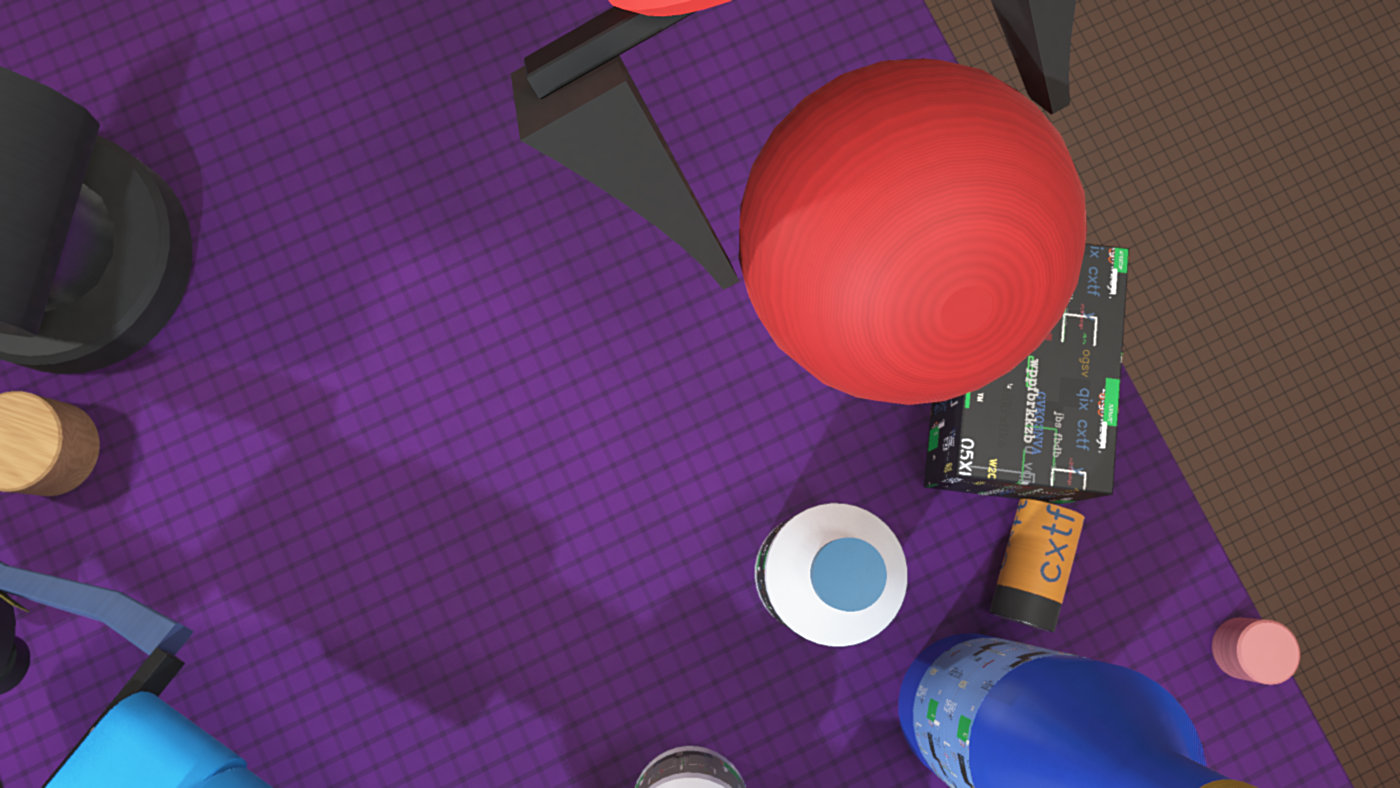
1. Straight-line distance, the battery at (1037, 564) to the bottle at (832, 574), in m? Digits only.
0.16
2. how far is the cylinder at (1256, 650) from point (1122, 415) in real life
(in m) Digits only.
0.13
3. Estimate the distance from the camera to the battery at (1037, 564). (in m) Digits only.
0.56
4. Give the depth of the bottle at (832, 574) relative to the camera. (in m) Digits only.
0.46
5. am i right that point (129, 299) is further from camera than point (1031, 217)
yes
